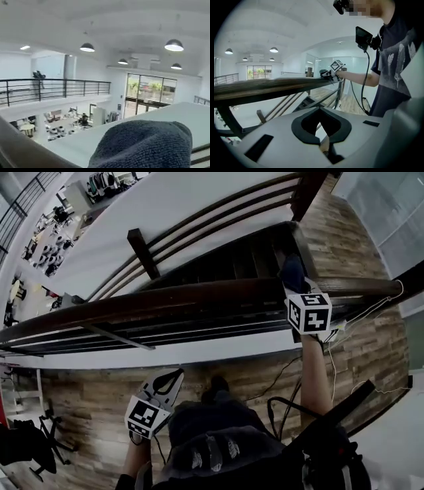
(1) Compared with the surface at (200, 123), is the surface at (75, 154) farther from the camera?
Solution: yes
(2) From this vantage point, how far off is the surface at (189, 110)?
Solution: 3.8 feet
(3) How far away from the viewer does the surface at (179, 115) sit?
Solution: 4.0 feet
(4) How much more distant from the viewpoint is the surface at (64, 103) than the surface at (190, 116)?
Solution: 15.0 feet
